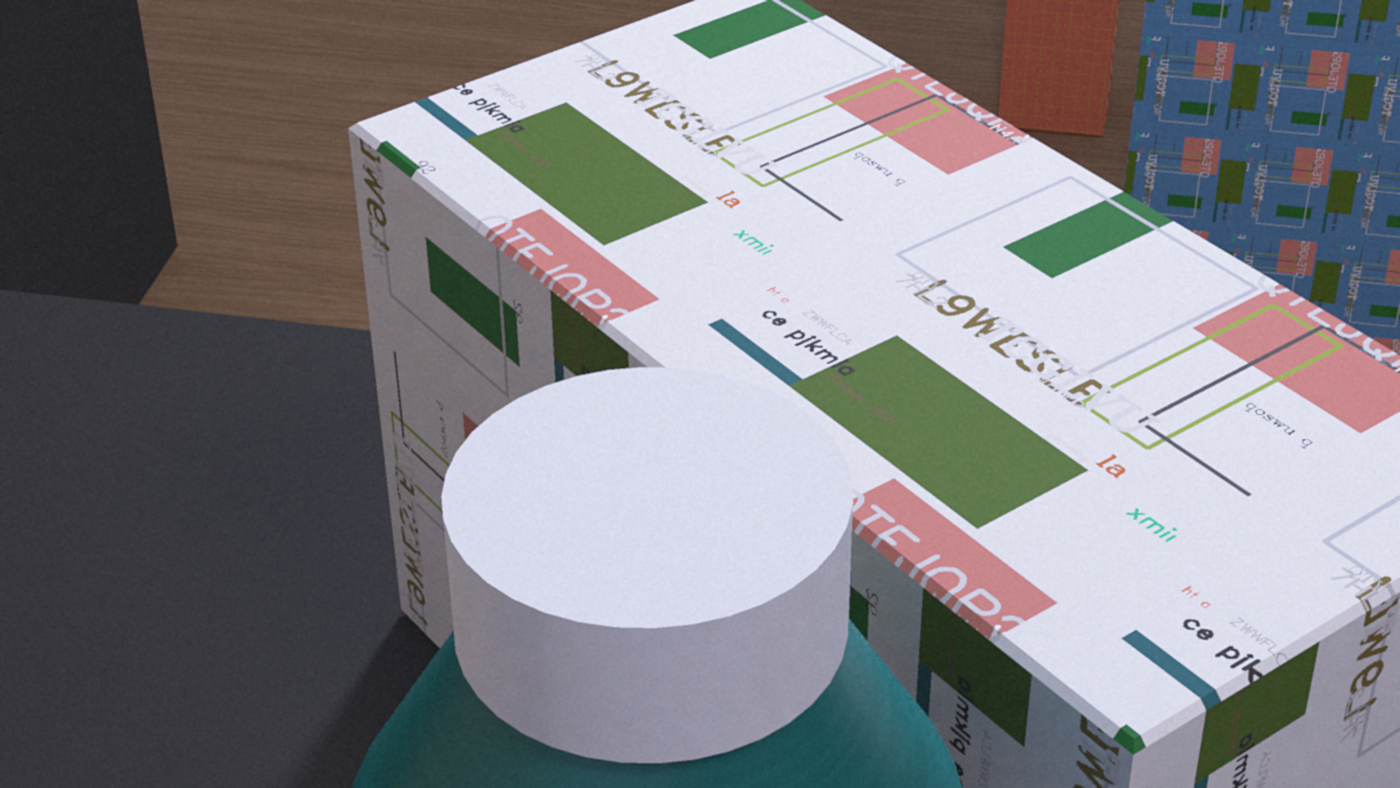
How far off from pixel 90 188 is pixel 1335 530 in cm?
140.8

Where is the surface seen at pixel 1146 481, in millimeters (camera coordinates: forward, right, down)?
(229, 42, 8)

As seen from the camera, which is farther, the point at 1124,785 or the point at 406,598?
the point at 406,598

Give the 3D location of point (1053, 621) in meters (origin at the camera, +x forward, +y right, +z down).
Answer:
(0.214, 0.031, 0.020)

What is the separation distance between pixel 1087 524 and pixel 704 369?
4.3 cm

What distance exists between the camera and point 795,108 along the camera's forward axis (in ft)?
0.936

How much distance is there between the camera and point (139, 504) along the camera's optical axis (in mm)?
349

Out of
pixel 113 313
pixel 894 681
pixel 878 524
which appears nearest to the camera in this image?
pixel 894 681

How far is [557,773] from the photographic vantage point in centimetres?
17.6

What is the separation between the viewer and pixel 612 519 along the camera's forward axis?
17.4cm

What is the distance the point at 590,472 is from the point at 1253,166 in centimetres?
130.1

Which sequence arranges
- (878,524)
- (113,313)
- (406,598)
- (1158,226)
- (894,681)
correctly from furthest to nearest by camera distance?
(113,313) > (406,598) > (1158,226) > (878,524) > (894,681)

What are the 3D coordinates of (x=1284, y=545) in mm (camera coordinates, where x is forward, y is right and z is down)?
(222, 53, 14)

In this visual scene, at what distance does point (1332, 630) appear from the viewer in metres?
0.213

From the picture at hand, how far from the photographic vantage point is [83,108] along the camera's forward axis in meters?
1.527

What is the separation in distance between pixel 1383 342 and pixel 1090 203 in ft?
4.169

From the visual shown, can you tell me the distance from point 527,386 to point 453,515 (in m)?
0.096

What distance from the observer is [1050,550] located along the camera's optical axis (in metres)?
0.221

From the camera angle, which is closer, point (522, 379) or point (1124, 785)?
point (1124, 785)

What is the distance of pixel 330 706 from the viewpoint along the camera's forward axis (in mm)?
316

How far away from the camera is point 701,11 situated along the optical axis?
30.5 centimetres

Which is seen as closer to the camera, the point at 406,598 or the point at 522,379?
the point at 522,379

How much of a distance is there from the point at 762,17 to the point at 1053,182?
0.166 ft
